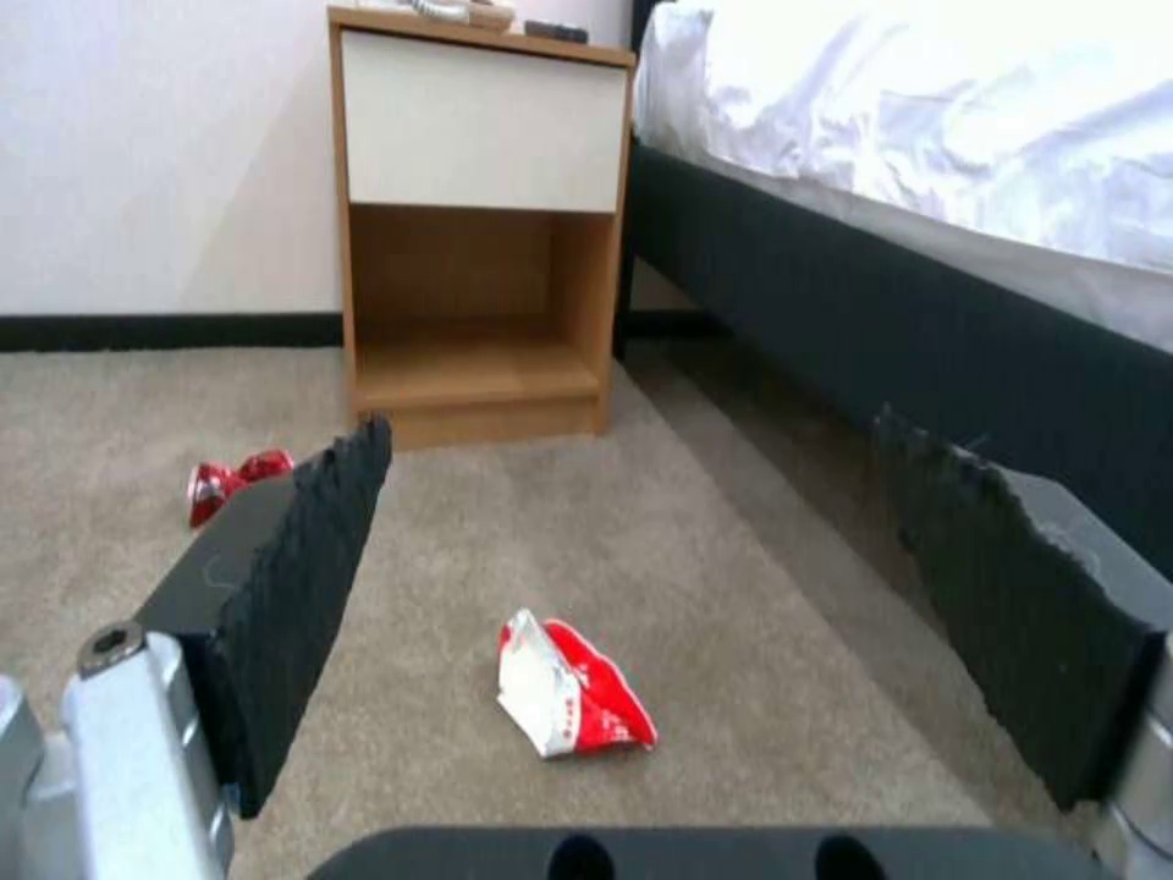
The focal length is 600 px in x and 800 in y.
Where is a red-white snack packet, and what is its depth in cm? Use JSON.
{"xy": [563, 692], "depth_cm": 51.7}
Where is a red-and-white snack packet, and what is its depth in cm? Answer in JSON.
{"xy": [214, 480], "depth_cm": 70.1}
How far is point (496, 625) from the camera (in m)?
0.645
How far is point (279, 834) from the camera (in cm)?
45.4
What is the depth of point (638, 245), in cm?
111.9
